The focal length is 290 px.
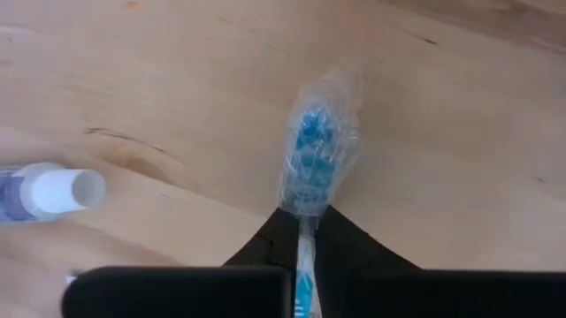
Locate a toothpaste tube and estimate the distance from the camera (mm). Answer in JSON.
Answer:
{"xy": [49, 194], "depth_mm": 104}

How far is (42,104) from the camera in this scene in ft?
0.359

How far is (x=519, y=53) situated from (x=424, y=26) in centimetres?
2.6

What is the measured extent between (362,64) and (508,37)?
0.123 feet

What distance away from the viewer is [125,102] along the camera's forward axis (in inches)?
4.05

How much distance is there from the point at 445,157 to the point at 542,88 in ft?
0.099

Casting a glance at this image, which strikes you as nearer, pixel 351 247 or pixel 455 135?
pixel 351 247

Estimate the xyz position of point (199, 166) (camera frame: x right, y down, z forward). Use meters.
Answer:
(-0.031, 0.002, 0.110)

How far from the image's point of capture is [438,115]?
0.284ft

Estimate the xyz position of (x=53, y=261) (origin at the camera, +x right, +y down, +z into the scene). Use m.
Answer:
(-0.121, 0.053, 0.152)

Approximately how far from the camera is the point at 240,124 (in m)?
0.099

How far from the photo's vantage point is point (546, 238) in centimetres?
9.9

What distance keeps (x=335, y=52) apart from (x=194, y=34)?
44 millimetres

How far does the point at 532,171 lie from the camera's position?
8.9 cm

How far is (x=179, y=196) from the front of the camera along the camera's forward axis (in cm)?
11.8

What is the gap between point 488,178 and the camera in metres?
0.093

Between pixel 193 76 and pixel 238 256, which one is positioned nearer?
pixel 238 256

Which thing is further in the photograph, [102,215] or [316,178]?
[102,215]
